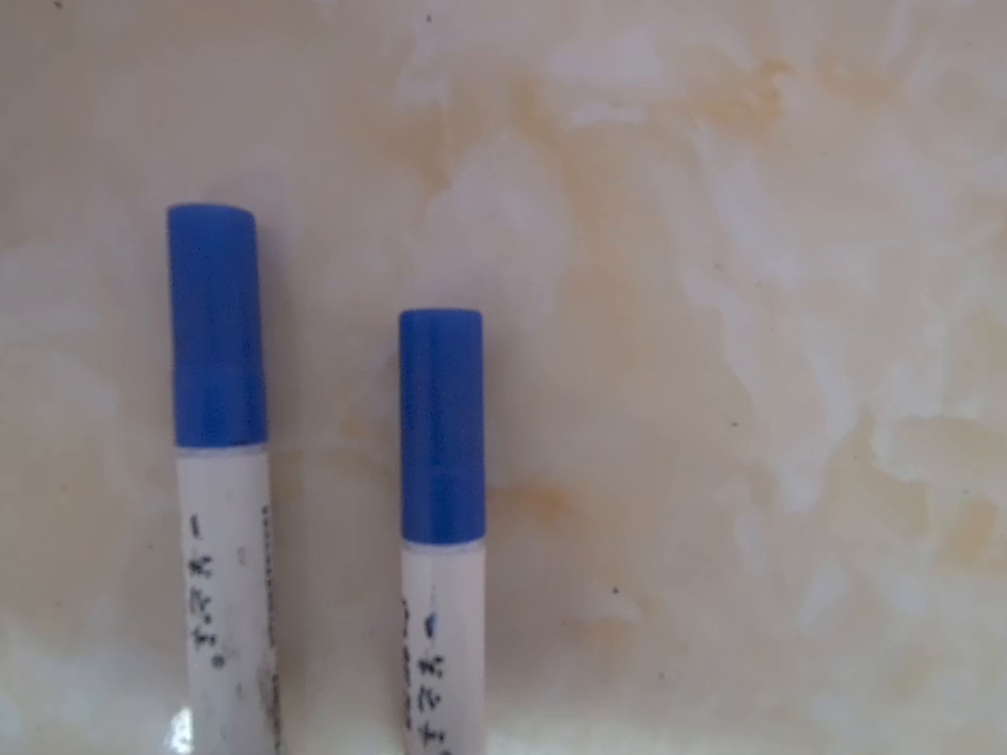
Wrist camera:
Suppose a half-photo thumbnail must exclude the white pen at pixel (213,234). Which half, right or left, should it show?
Right.
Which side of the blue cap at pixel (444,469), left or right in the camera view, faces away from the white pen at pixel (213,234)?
Right.
